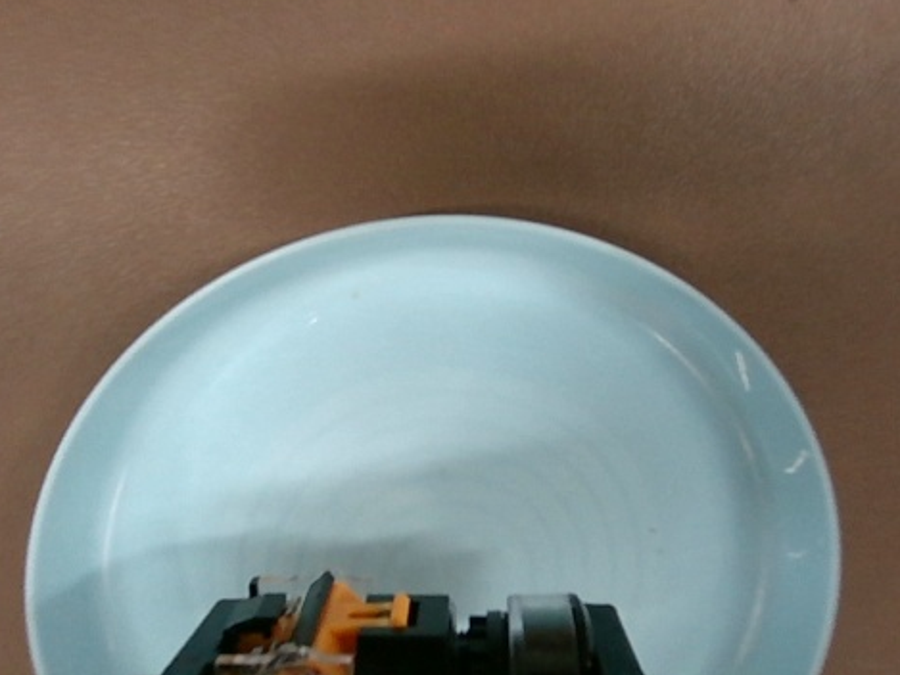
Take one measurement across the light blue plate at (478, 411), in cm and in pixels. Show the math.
Real span ~ 16.9 cm
Edge pixels: (55, 460), (829, 486)
Span in pixels = sqrt((829 - 55)**2 + (486 - 460)**2) = 774 px
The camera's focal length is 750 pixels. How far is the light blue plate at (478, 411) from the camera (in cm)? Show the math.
Distance = focal length * real span / span in pixels = 750 * 16.9 / 774 = 16.4 cm
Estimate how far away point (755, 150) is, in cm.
16.6
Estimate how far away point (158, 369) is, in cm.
15.4
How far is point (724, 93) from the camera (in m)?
0.162
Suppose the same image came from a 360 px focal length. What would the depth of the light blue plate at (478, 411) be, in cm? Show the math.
Distance = focal length * real span / span in pixels = 360 * 16.9 / 774 = 7.9 cm
